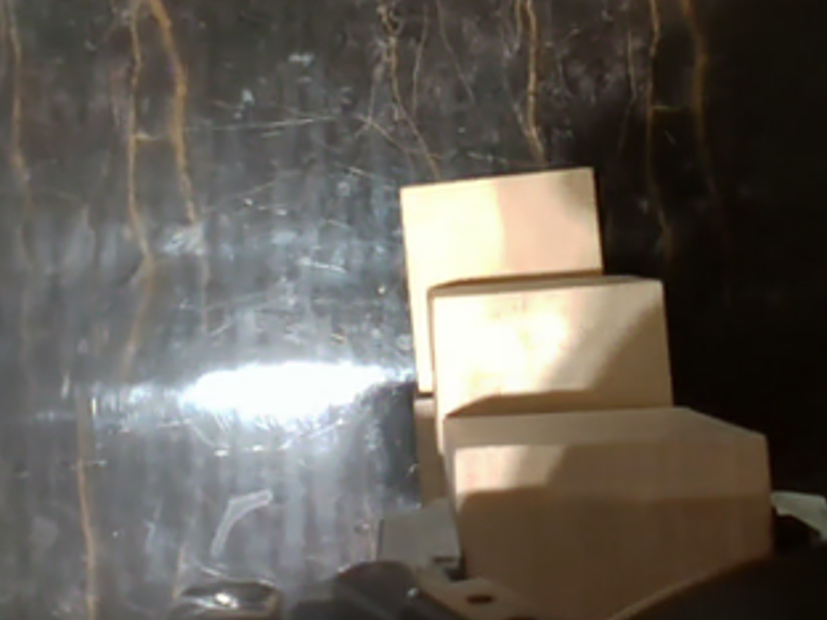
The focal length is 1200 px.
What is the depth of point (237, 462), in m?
0.339
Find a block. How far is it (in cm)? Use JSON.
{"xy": [610, 496], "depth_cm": 17.5}
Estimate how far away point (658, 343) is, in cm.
23.9
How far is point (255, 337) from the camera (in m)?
0.340
